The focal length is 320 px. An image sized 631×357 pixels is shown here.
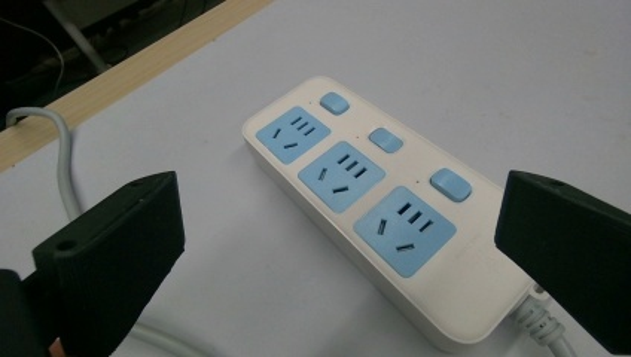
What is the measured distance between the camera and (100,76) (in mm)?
338

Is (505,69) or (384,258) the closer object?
(384,258)

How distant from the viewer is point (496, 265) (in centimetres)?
13.2

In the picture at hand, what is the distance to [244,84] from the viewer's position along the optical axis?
0.873ft

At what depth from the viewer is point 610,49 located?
0.743ft

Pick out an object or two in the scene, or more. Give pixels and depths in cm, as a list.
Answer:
- switch (450, 183): 15.3 cm
- white power strip (357, 201): 15.8 cm

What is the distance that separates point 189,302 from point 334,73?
0.189 m

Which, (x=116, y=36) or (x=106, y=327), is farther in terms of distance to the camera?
(x=116, y=36)

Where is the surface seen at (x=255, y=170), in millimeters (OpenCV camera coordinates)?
(-40, -6, 216)

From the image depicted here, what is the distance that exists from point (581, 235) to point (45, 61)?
1.709 metres

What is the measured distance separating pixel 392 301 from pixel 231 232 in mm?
99

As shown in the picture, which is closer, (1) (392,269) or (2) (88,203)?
(1) (392,269)

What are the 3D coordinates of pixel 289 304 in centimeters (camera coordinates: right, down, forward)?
(-1.3, 6.4, 16.4)

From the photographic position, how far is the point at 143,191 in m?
0.078

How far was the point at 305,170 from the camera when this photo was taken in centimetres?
17.3

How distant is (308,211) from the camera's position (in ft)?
0.591

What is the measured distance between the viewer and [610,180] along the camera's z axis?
17.3 centimetres

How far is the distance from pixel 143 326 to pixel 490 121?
234mm
